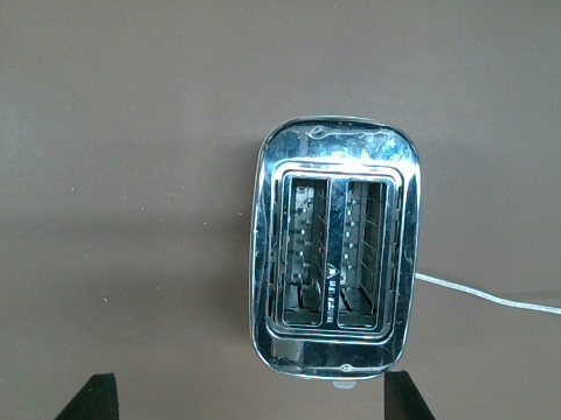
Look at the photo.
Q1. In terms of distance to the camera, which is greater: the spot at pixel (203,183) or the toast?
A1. No toast visible.

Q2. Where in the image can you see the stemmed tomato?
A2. Not in this picture.

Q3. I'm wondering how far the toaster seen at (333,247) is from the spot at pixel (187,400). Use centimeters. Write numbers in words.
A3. Thirty-five centimetres.

